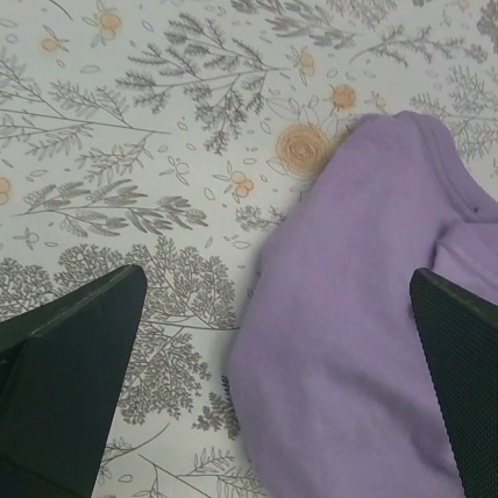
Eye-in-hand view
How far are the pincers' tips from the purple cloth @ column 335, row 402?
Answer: 128 millimeters
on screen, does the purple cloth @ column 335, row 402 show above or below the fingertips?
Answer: below
